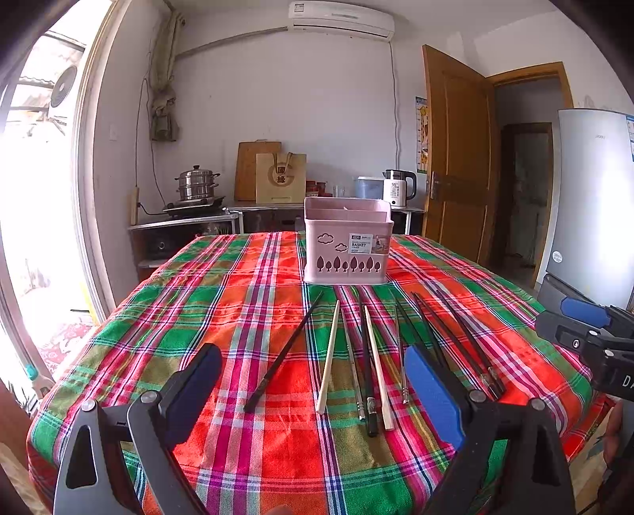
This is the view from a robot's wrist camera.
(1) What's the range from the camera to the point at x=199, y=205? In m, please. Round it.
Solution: 1.2 m.
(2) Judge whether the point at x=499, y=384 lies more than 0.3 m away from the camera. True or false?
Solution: False.
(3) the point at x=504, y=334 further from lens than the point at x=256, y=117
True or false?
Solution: False.
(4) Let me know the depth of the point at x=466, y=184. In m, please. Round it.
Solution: 1.4 m.
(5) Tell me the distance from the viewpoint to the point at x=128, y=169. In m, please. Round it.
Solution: 1.0 m.
